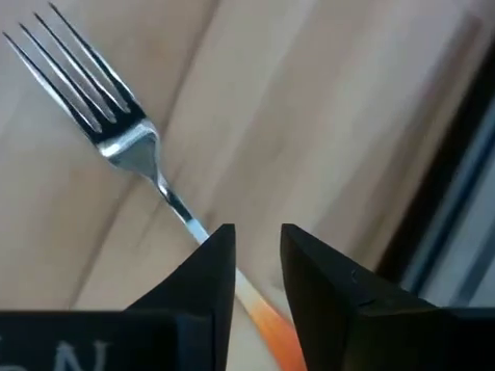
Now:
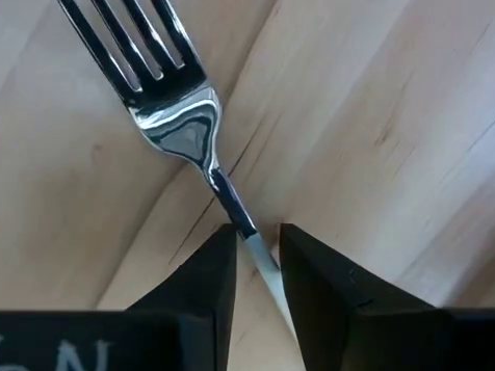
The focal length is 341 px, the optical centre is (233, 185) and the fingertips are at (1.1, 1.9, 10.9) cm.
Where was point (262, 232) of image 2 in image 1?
[199, 223]
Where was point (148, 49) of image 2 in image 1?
[104, 103]
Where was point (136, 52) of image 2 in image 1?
[94, 108]
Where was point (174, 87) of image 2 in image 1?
[124, 126]
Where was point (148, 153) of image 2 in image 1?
[109, 174]
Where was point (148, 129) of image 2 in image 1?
[109, 156]
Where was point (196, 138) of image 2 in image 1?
[143, 162]
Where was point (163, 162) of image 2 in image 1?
[123, 179]
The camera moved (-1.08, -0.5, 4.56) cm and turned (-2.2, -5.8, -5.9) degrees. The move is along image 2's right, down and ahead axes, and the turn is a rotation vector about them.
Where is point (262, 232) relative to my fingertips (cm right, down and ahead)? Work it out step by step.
Same point in image 1: (199, 223)
Lens distortion: small
Without the rotation = (199, 223) rotated by (2.2, 5.8, 5.9) degrees = (231, 208)
Shift in x = 231 - 262 = -31 px
Pixels from centre = 231 - 233 = -2 px
Depth = (focal length * move right - pixels from centre * move ahead) / shift = (341 * (-1.08) - (-2) * 4.56) / (-31) = (-368.28 - (-9.12)) / (-31) = -359.16 / (-31) = 11.6 cm
Right of the camera = (x - centre x) * depth / focal length = (262 - 233) * 11.6 / 341 = 1.0 cm
Down from the camera = (y - centre y) * depth / focal length = (232 - 185) * 11.6 / 341 = 1.6 cm
Offset = (right, down, depth) - fingertips = (1.0, 1.6, 11.6) - (1.1, 1.9, 10.9) = (-0.1, -0.3, 0.7) cm
Between the fingers? maybe
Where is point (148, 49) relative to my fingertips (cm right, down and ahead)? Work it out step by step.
Same point in image 1: (104, 103)
Lens distortion: small
Without the rotation = (104, 103) rotated by (2.2, 5.8, 5.9) degrees = (150, 81)
Shift in y = 81 - 49 = 32 px
Pixels from centre = 81 - 185 = -104 px
Depth = (focal length * move down - pixels from centre * move ahead) / shift = (341 * (-0.5) - (-104) * 4.56) / 32 = (-170.5 - (-474.24)) / 32 = 303.74 / 32 = 9.5 cm
Right of the camera = (x - centre x) * depth / focal length = (148 - 233) * 9.5 / 341 = -2.4 cm
Down from the camera = (y - centre y) * depth / focal length = (49 - 185) * 9.5 / 341 = -3.8 cm
Offset = (right, down, depth) - fingertips = (-2.4, -3.8, 9.5) - (1.1, 1.9, 10.9) = (-3.5, -5.7, -1.4) cm
Between the fingers? no
